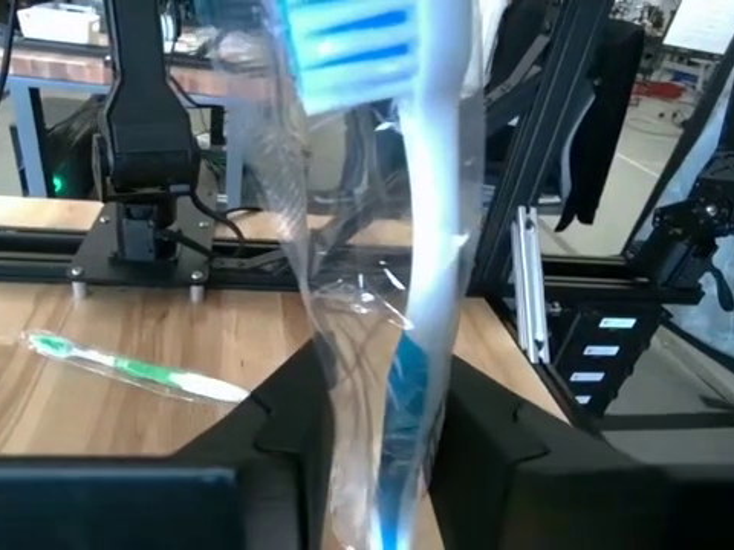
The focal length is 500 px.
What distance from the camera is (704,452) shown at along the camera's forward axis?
1.596 m

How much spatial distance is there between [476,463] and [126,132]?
411 millimetres

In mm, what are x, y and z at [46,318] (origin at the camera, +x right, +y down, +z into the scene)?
(-281, 38, 412)

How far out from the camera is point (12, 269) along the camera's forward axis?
441mm

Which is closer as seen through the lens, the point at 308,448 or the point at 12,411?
the point at 308,448

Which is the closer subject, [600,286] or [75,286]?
[75,286]

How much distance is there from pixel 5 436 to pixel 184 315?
17.2cm

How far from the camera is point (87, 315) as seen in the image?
1.393ft

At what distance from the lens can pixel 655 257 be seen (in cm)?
62.7

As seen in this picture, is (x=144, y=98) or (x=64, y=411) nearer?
(x=64, y=411)

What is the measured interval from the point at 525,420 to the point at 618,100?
1596mm

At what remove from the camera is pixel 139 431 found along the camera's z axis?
13.12 inches

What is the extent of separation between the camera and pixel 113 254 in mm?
472

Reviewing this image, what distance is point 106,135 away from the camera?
391 mm

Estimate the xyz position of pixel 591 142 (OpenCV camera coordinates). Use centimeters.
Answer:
(63.2, -37.5, 145.7)

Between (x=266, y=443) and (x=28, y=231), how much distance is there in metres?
0.550

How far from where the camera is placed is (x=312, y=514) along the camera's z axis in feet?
0.198

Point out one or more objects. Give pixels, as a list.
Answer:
- blue-handled toothbrush (424, 229)
